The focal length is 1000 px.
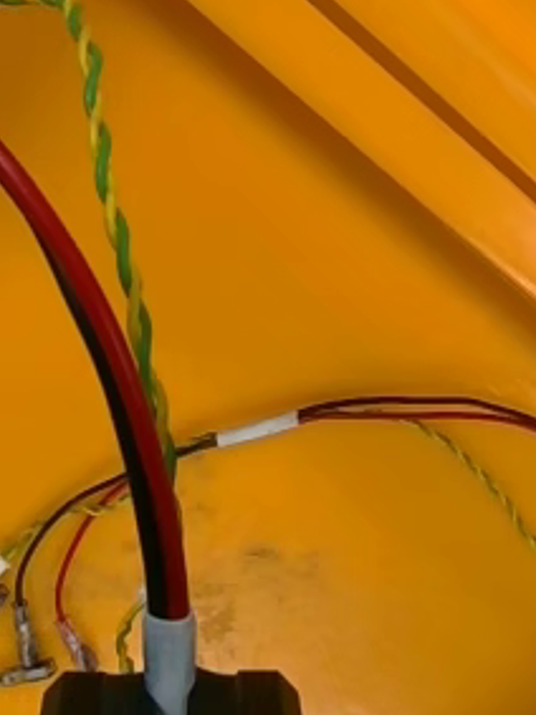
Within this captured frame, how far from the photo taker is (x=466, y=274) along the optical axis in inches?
10.94

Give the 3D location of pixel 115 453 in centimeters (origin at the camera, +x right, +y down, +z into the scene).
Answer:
(-4.5, 2.7, 29.5)

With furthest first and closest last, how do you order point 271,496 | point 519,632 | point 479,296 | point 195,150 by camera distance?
point 519,632 > point 271,496 > point 479,296 > point 195,150

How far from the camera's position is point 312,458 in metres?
0.299

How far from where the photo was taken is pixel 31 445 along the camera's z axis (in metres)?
0.292

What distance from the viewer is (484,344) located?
11.30 inches

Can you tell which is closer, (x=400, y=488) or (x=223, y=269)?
(x=223, y=269)

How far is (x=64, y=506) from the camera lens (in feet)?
0.979

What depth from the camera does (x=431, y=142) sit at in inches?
7.78

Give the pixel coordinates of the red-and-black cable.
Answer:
(72, 281)

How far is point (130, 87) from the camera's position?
0.826ft

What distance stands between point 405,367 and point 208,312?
58mm

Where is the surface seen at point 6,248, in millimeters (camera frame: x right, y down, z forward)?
(-72, -30, 267)

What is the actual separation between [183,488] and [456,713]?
11.8 centimetres

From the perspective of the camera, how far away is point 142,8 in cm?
24.4

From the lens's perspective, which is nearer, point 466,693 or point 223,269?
point 223,269

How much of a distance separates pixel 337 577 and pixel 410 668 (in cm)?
4.1
